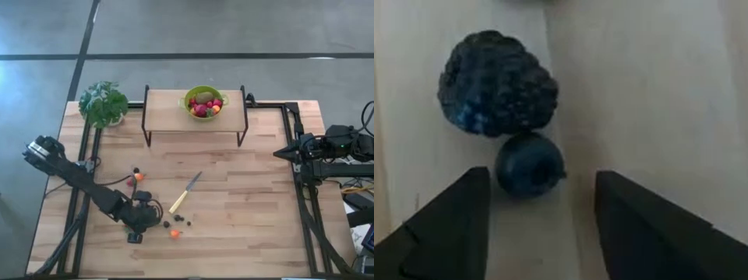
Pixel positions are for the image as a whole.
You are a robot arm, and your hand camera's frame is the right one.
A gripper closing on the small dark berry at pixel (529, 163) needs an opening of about 1.6 cm.
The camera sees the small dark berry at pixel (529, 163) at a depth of 10.2 cm.
